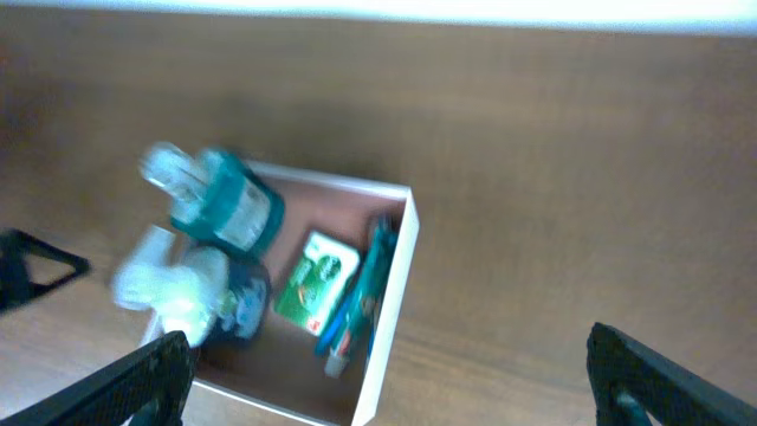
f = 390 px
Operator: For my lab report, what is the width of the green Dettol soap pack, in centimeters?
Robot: 5.4
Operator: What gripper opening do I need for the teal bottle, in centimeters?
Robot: 7.6
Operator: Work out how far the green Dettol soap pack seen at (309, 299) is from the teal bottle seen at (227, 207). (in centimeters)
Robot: 11.5
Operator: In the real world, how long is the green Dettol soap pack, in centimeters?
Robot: 8.7
